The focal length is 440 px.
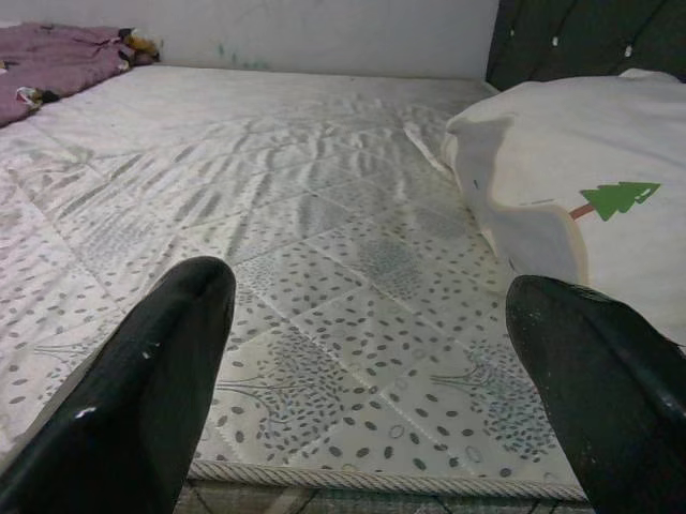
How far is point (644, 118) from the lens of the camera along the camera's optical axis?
0.376 metres

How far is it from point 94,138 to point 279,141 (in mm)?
323

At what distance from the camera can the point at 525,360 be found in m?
0.098

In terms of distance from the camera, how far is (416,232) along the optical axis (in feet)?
1.747

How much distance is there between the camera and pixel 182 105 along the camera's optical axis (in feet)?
3.193

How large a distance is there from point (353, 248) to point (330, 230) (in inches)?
1.90

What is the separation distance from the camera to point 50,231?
0.485 meters

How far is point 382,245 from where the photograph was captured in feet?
1.637

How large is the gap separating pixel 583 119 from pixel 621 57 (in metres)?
0.445

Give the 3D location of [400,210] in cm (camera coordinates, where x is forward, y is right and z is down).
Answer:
(58.3, 7.3, -6.1)

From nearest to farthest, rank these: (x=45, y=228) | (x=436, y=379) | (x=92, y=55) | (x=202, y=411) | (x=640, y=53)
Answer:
(x=202, y=411) → (x=436, y=379) → (x=45, y=228) → (x=640, y=53) → (x=92, y=55)

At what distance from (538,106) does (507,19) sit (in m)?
0.905

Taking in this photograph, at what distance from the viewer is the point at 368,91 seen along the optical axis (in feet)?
3.909

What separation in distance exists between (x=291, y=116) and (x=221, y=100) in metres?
0.208

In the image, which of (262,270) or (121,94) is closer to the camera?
(262,270)

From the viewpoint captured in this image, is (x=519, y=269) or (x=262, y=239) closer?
(x=519, y=269)

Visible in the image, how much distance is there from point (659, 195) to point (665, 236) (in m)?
0.039

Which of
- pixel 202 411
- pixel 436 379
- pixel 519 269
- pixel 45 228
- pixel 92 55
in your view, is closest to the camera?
pixel 202 411

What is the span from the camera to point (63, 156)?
684mm

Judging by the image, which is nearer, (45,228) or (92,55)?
(45,228)

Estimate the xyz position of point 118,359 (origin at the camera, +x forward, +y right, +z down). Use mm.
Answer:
(62, -33, 15)

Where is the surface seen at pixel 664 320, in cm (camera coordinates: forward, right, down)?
(26.1, 19.3, 3.9)

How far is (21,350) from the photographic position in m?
0.330
